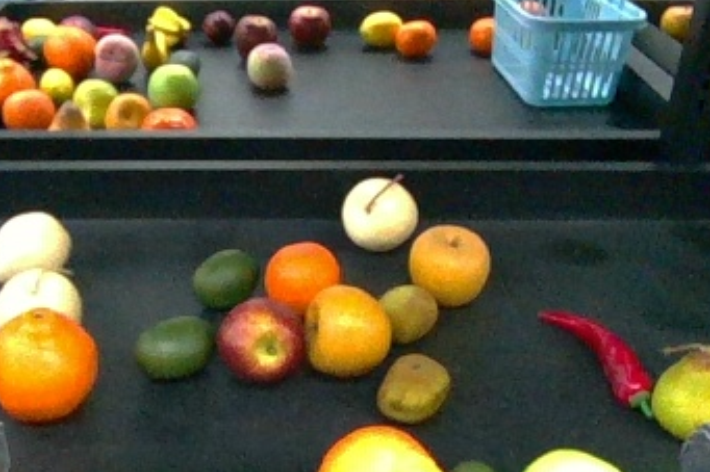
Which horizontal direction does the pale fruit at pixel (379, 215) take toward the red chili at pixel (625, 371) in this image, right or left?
Right
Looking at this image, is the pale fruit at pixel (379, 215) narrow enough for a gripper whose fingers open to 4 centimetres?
No
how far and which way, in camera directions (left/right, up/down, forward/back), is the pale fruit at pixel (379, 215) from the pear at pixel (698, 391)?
Left 22.1 centimetres, up 16.1 centimetres, forward 28.5 centimetres
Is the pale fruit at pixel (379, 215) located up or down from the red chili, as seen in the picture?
Up
